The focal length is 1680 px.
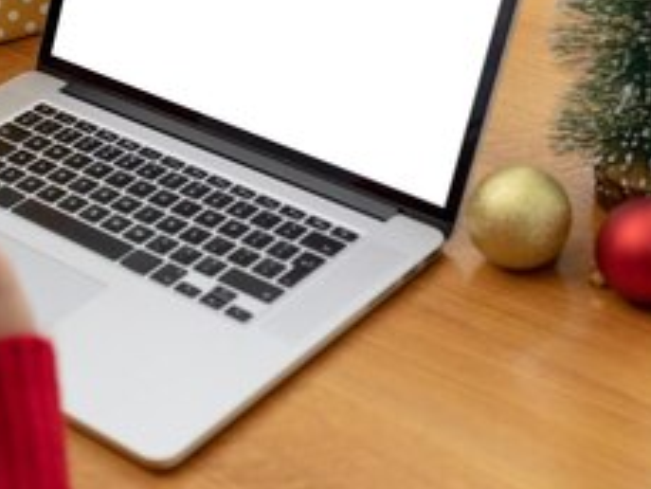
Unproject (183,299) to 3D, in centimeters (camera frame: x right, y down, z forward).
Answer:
(-8, 3, 93)

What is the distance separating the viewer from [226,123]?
1035 mm

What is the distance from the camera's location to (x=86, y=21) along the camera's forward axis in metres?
1.11

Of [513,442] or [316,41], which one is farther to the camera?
[316,41]

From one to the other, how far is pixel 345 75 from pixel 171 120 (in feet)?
0.44

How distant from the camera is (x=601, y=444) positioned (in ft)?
2.75

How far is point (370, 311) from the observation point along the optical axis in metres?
0.93

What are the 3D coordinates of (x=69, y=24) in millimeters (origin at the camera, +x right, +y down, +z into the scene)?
(-172, -149, 1118)

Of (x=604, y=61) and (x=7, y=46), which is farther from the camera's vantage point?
(x=7, y=46)

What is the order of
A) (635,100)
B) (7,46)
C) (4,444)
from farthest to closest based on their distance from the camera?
(7,46) → (635,100) → (4,444)

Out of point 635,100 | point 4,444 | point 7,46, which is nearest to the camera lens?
point 4,444

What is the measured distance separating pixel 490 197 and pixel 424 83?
3.0 inches

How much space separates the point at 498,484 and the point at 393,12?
0.95 feet

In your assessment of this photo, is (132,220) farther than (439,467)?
Yes

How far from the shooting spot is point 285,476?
824 millimetres

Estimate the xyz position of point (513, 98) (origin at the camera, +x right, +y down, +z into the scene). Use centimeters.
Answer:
(12, -10, 112)

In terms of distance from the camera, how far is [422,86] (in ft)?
3.14

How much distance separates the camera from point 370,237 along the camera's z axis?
96 cm

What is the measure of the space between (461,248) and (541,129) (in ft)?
0.47

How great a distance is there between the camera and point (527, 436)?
845 millimetres

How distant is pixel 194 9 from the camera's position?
1.05 m

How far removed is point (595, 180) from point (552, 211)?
7 centimetres

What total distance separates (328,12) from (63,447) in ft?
1.17
